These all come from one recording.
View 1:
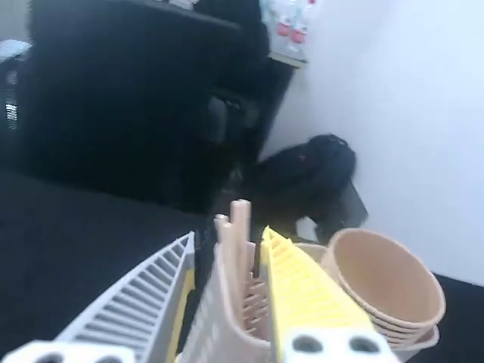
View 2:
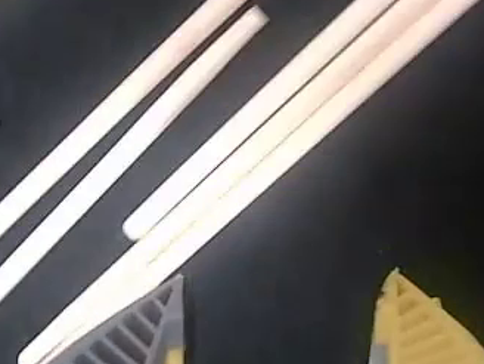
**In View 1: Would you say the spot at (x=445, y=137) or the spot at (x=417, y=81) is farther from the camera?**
the spot at (x=417, y=81)

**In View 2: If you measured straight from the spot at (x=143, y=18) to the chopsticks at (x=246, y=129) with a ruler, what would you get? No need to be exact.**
3 cm

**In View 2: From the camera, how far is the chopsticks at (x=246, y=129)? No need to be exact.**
16 cm

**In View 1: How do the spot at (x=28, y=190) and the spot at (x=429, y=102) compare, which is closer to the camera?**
the spot at (x=28, y=190)

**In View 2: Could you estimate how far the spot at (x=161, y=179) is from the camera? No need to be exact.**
16 cm

